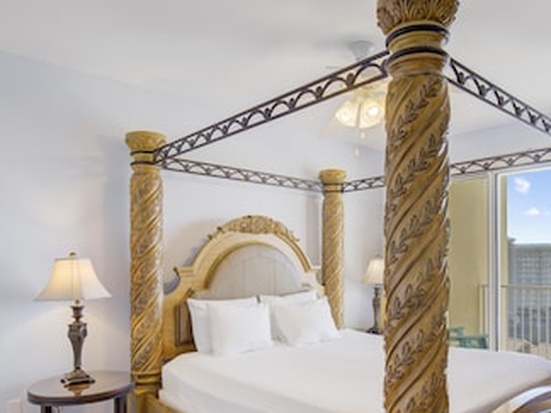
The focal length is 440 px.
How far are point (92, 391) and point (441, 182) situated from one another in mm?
2296

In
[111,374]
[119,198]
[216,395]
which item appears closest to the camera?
[216,395]

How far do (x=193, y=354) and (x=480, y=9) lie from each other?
2.87m

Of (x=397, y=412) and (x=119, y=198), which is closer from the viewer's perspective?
(x=397, y=412)

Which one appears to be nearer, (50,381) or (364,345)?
(50,381)

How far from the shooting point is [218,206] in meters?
4.02

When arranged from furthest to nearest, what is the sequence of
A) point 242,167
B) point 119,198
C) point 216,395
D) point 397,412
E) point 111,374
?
point 242,167 > point 119,198 > point 111,374 > point 216,395 > point 397,412

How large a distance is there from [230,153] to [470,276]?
3137 millimetres

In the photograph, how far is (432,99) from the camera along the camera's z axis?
4.89 feet

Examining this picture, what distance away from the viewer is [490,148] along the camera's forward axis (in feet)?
14.8

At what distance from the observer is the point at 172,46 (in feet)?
10.2

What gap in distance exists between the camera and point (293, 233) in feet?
14.6

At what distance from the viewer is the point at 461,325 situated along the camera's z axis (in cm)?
499

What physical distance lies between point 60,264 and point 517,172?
4252 mm

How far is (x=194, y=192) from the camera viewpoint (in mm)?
3908

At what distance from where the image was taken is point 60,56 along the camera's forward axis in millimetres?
3281

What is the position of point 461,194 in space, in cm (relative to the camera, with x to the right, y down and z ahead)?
(230, -13, 524)

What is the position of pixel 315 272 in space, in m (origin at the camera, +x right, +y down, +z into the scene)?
(0.42, 0.69, 4.38)

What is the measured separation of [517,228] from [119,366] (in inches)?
163

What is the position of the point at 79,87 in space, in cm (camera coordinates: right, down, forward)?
(-138, -82, 347)

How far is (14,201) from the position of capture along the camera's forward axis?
10.2 feet

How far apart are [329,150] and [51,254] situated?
2942 mm

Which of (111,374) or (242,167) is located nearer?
(111,374)
